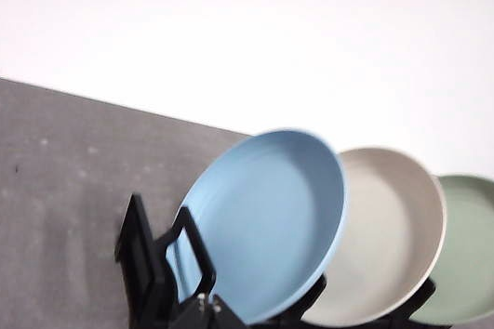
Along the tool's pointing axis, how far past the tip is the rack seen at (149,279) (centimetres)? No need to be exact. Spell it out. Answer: Nineteen centimetres.
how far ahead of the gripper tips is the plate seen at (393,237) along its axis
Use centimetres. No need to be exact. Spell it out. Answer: Twenty-seven centimetres.
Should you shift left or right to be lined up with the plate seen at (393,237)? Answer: Right.
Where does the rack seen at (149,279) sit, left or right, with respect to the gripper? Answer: Left.
